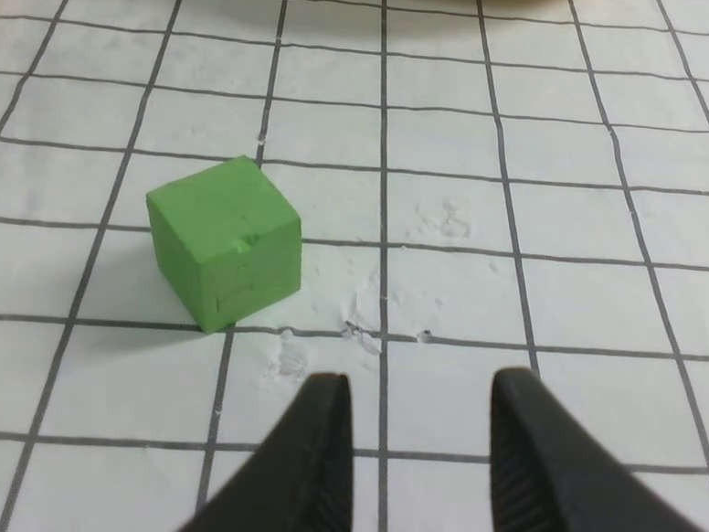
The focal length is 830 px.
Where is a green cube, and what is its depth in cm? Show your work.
Position in the image: (225, 219)
Opposite edges: (195, 173), (261, 307)
Size in pixels = sqrt((261 - 195)^2 + (307 - 173)^2) = 149 px
Real size: about 4.6 cm
Depth = focal length * real size / size in pixels = 830 * 4.6 / 149 = 25.6 cm
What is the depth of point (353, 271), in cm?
27.9
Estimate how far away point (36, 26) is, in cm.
36.3
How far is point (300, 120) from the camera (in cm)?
33.4
